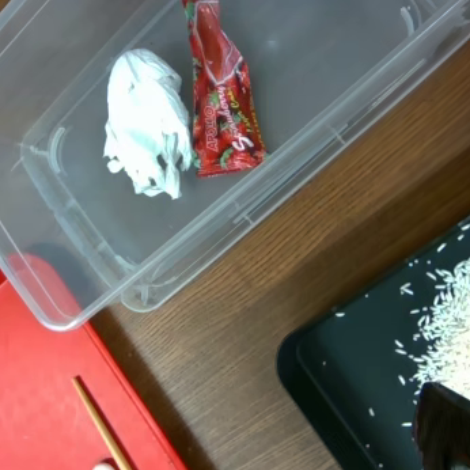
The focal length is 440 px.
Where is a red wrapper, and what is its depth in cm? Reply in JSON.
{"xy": [220, 98], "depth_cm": 31.3}
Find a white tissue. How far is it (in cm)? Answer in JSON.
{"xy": [146, 127], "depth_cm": 32.1}
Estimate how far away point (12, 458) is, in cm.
38.7
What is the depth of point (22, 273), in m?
0.265
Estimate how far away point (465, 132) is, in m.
0.285
